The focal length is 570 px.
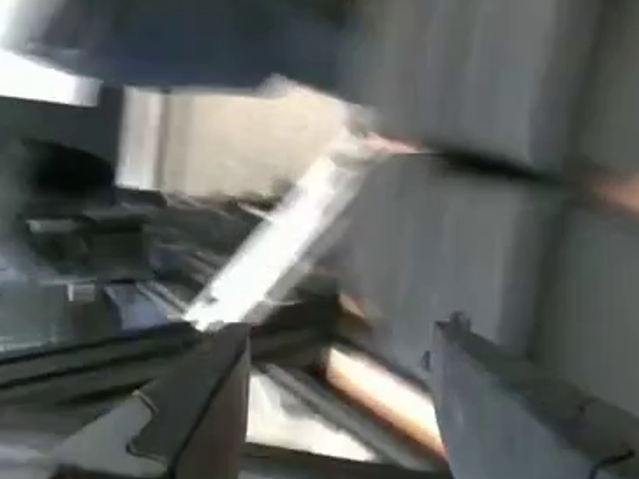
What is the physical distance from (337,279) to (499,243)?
0.11 meters

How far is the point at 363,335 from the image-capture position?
0.34m

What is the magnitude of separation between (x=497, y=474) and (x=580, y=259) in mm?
199

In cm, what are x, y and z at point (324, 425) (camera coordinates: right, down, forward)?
(0.3, 11.5, 35.1)

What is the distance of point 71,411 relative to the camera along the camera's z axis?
0.26m

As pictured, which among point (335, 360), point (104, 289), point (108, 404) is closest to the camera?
point (108, 404)

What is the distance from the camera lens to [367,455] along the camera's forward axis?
32.9cm

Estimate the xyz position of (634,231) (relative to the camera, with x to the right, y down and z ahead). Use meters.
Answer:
(0.128, -0.003, 0.240)

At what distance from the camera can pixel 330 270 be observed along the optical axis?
359mm

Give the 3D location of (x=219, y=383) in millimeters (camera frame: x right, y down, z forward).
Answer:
(-14, 19, 76)

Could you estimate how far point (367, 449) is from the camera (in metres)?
0.33

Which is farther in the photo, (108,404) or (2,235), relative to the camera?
(2,235)

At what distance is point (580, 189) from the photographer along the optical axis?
254 mm

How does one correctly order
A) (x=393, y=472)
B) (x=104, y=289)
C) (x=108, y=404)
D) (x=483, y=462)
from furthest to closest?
(x=104, y=289), (x=108, y=404), (x=393, y=472), (x=483, y=462)

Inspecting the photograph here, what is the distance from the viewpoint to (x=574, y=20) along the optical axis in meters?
0.24

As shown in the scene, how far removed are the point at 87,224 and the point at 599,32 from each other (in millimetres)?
402

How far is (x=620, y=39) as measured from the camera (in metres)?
0.24

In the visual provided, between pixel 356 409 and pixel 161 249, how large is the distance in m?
0.23

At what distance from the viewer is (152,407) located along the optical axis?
2.67 inches

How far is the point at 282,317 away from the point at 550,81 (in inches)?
7.76

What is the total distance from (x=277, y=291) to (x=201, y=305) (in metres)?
0.05

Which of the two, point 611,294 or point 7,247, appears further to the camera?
point 7,247

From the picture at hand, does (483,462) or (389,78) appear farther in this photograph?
(389,78)
